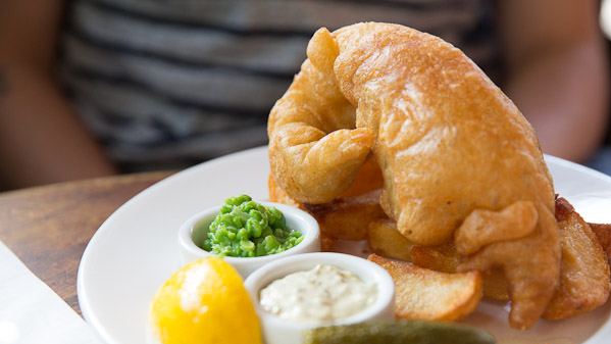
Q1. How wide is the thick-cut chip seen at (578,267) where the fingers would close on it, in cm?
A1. 2.3 cm, roughly.

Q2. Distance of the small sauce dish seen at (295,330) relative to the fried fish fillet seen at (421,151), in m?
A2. Just about 0.109 m.

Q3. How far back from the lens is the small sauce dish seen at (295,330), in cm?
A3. 54.2 cm from the camera.

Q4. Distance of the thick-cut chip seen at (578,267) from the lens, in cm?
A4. 60.3 cm or so.

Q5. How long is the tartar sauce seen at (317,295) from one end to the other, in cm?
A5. It's about 5.2 cm long.

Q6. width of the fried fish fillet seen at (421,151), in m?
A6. Roughly 0.079 m.

